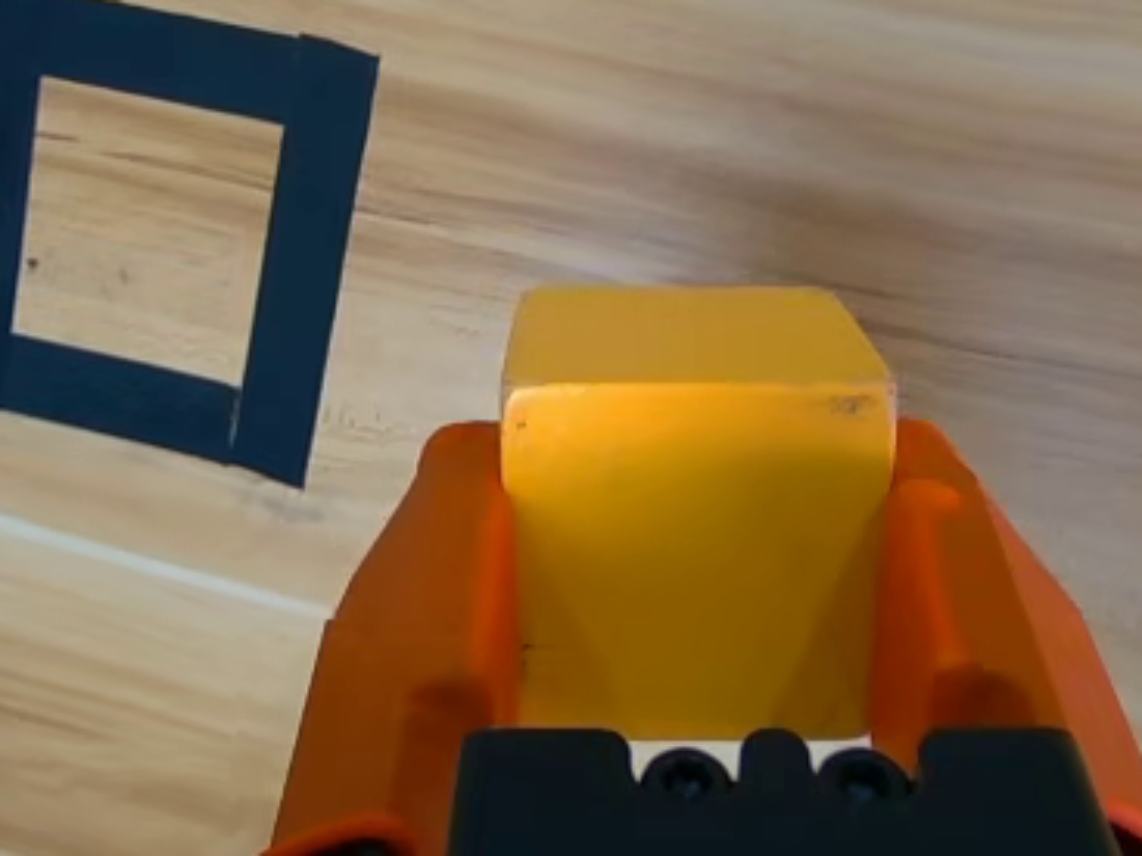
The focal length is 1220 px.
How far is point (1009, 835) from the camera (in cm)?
7.5
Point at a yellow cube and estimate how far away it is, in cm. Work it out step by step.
Location: (701, 434)
Endpoints: (514, 513), (879, 513)
Span in the image = 879 - 514 = 365 px
True span ≈ 3.9 cm
Depth = focal length × true span / span in the image = 1220 × 3.9 / 365 = 13.0 cm
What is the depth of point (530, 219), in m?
0.271
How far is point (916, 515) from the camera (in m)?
0.124
